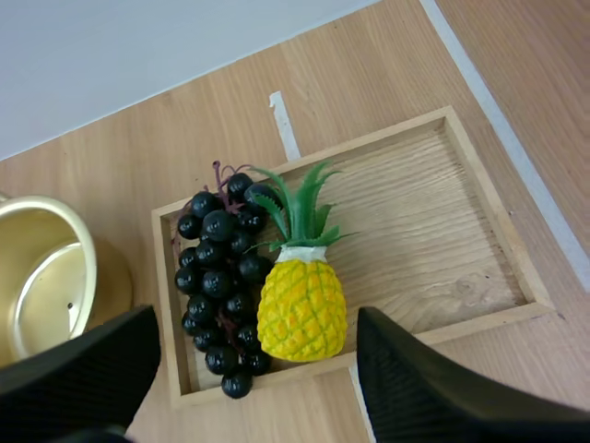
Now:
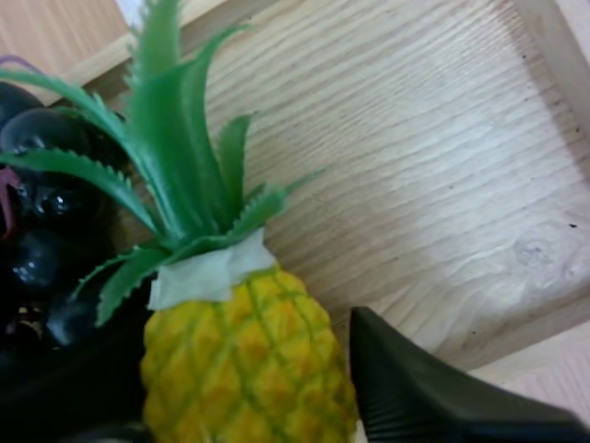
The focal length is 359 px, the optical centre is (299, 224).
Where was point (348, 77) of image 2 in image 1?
[383, 193]
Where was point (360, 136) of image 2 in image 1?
[386, 219]
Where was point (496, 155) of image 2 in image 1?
[450, 237]
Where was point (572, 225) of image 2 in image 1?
[486, 276]
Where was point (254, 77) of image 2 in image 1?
[340, 187]
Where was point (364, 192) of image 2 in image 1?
[383, 245]
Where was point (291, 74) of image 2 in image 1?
[357, 187]
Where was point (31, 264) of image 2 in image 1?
[237, 242]
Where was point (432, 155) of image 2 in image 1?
[419, 233]
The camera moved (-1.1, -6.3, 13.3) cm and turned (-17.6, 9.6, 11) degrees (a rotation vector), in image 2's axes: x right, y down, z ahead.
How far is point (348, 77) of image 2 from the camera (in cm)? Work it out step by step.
In image 1: (383, 193)
Lens distortion: small
Without the rotation = (383, 193) rotated by (17.6, -9.6, -11) degrees = (307, 67)
Shift in x = 307 - 348 = -41 px
Pixels from centre = 307 - 299 = 8 px
Depth = (focal length * move right - pixels from centre * move ahead) / shift = (359 * (-1.1) - 8 * 13.3) / (-41) = (-394.9 - 106.4) / (-41) = -501.3 / (-41) = 12.2 cm
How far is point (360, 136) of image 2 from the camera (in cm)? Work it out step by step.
In image 1: (386, 219)
Lens distortion: small
Without the rotation = (386, 219) rotated by (17.6, -9.6, -11) degrees = (314, 95)
Shift in x = 314 - 360 = -46 px
Pixels from centre = 314 - 299 = 15 px
Depth = (focal length * move right - pixels from centre * move ahead) / shift = (359 * (-1.1) - 15 * 13.3) / (-46) = (-394.9 - 199.5) / (-46) = -594.4 / (-46) = 12.9 cm
